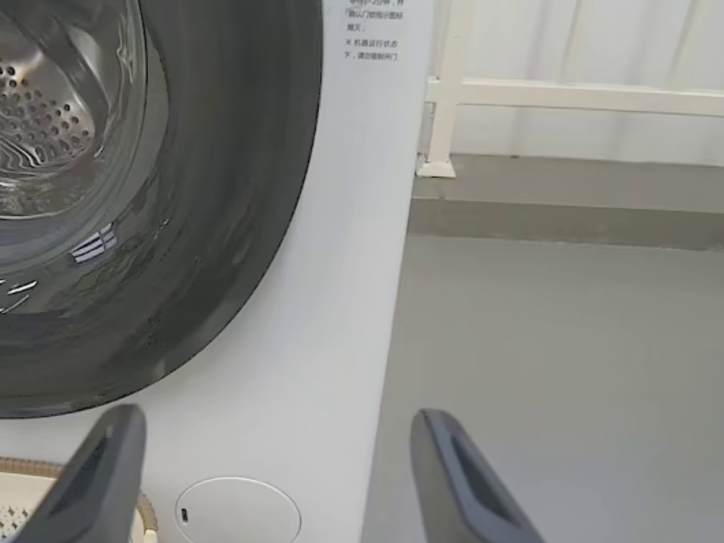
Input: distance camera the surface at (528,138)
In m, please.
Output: about 1.343 m
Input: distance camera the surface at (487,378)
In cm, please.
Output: about 85.6 cm
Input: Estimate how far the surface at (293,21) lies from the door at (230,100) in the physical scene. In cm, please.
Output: about 4.9 cm
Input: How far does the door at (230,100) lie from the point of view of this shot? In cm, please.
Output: about 32.4 cm
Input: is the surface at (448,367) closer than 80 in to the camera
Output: yes
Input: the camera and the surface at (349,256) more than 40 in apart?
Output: no
